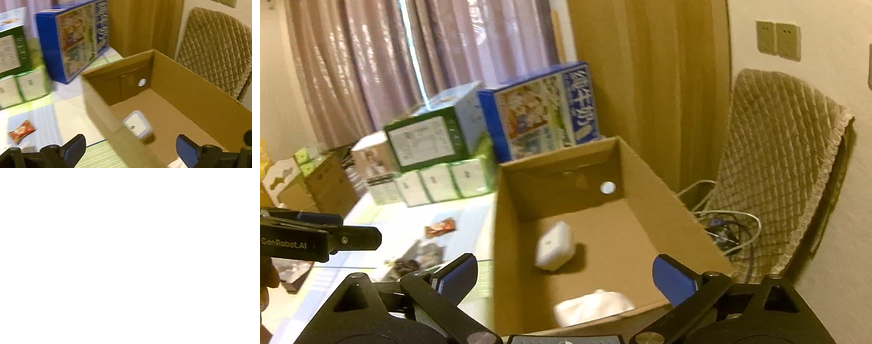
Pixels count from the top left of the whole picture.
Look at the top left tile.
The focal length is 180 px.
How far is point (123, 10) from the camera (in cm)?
72.0
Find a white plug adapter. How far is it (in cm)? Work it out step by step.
Location: (137, 125)
Endpoints: (129, 114), (148, 138)
Apparent size = sqrt((148 - 129)**2 + (138 - 114)**2) = 31 px
Real size ~ 6.8 cm
Depth = focal length * real size / apparent size = 180 * 6.8 / 31 = 39.5 cm
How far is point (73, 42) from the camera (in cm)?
50.5
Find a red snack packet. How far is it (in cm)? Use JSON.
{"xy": [22, 130], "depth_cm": 37.3}
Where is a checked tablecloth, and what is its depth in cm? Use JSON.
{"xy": [64, 114], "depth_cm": 44.7}
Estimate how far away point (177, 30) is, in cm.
96.7
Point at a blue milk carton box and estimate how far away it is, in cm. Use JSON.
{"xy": [78, 37], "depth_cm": 52.3}
